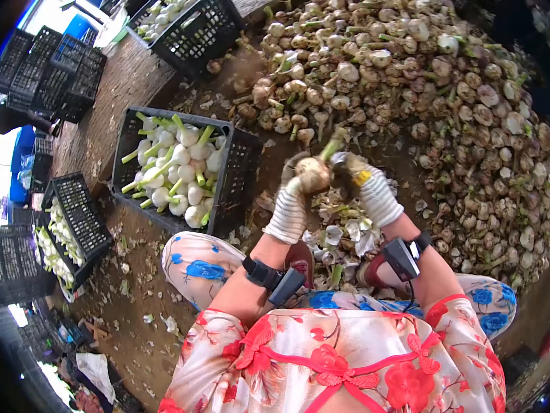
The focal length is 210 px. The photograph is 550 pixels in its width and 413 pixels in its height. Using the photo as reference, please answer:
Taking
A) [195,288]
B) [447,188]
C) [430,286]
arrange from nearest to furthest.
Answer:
[430,286], [195,288], [447,188]

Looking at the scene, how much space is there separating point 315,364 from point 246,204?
0.53m

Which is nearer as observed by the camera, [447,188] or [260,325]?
[260,325]

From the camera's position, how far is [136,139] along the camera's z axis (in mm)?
583

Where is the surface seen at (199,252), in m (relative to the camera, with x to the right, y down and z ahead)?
(-0.141, 0.085, 0.369)

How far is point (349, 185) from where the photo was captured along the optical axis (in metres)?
0.36

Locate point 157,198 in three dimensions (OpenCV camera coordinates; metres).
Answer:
(-0.321, -0.020, 0.513)

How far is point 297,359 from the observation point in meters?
0.17

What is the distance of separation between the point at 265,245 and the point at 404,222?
0.743ft

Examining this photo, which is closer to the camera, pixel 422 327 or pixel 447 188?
pixel 422 327

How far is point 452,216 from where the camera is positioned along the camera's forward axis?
1.641 ft

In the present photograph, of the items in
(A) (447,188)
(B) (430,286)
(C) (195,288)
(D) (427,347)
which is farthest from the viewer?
(A) (447,188)

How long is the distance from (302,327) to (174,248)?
267 mm

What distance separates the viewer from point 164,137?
53.1cm

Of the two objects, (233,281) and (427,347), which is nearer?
(427,347)

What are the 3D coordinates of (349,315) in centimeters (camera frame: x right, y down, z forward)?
(9.5, 14.5, 24.0)

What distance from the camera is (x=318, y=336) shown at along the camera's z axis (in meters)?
0.21

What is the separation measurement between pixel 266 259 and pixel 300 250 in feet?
0.93

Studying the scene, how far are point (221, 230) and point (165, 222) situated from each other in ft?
0.51

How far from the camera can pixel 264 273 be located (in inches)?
12.64

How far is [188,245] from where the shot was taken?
0.37 meters

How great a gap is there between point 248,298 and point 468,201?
2.108 ft

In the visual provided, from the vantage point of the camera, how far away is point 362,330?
0.21 meters
